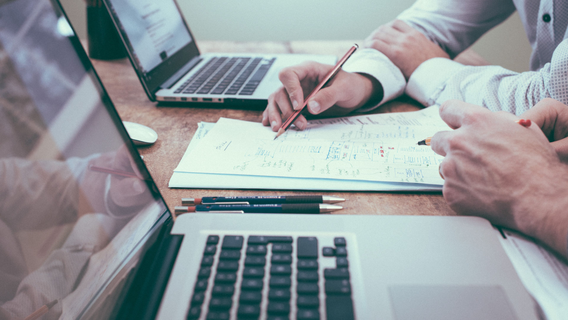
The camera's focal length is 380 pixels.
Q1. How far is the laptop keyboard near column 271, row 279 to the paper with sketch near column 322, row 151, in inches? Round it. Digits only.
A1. 7

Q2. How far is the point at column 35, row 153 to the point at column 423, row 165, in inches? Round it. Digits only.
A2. 13

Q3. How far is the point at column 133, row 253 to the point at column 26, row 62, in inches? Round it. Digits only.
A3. 6

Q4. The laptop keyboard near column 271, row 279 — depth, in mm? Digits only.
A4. 255

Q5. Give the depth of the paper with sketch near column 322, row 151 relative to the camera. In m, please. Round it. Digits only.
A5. 0.41

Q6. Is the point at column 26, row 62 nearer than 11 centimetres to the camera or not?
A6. No

